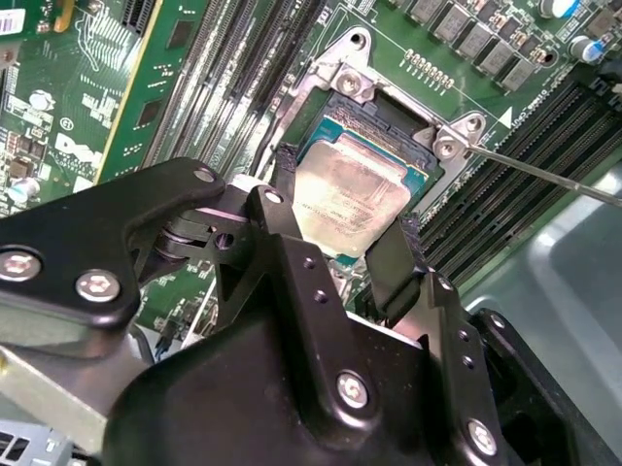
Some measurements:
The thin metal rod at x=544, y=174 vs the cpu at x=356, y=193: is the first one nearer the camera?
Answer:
Yes
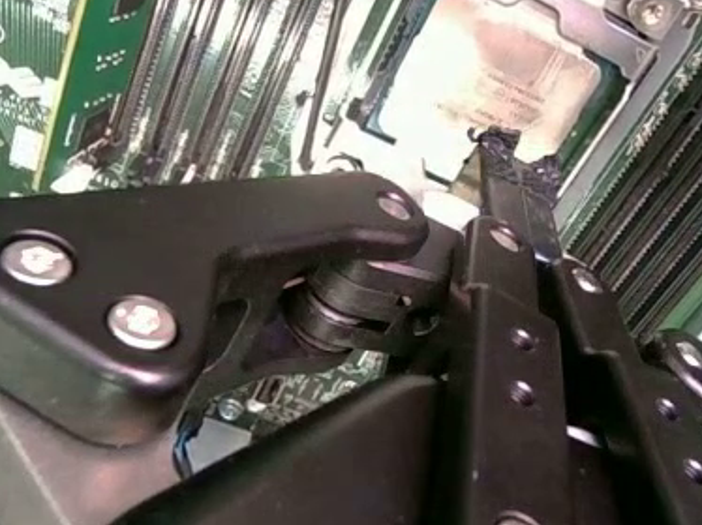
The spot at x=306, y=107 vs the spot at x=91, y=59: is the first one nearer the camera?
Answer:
No
